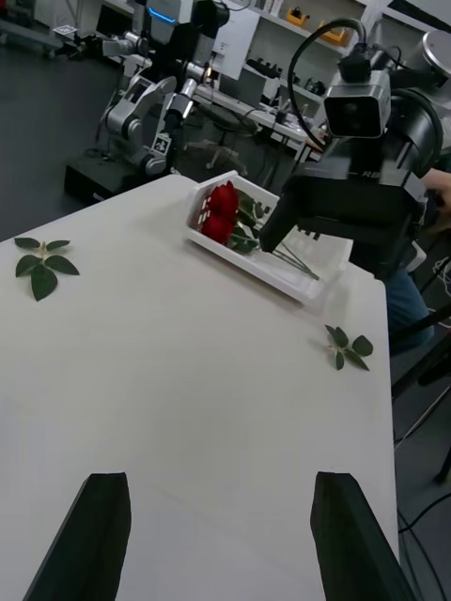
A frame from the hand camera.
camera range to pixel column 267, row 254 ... 92 centimeters
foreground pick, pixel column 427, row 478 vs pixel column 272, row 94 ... pixel column 427, row 478
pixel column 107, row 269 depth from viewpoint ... 66 centimeters
